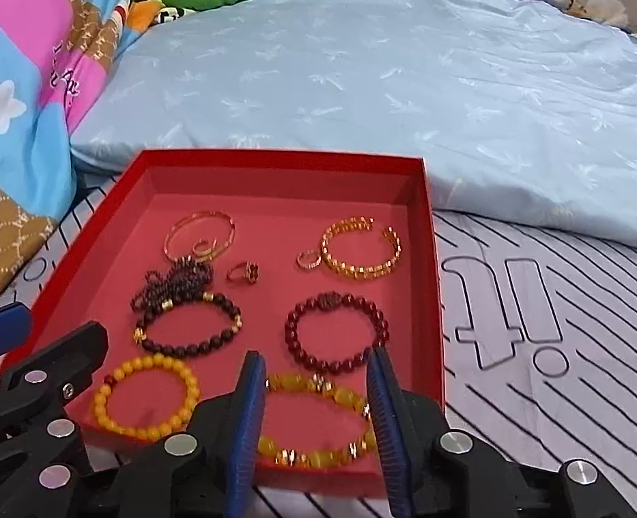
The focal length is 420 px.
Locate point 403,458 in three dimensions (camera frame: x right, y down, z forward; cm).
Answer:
(1.7, 4.0, 7.7)

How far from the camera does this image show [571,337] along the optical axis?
0.250 metres

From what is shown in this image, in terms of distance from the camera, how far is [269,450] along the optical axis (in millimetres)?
203

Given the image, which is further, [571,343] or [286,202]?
[286,202]

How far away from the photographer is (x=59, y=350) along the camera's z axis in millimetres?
115

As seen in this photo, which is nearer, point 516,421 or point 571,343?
point 516,421

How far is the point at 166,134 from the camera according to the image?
374mm

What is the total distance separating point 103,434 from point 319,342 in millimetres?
139

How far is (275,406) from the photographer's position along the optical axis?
226 mm

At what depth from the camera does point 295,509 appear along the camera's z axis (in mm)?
186

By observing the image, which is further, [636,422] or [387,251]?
[387,251]

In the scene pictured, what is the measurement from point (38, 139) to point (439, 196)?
1.355 ft

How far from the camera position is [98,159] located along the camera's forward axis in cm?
39.4

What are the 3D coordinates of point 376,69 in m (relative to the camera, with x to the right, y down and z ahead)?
(0.071, -0.231, 0.479)

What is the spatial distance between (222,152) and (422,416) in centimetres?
29.0

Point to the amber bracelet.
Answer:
(312, 460)

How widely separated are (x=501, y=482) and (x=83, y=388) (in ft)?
0.394

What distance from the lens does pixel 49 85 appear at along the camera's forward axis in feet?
1.306
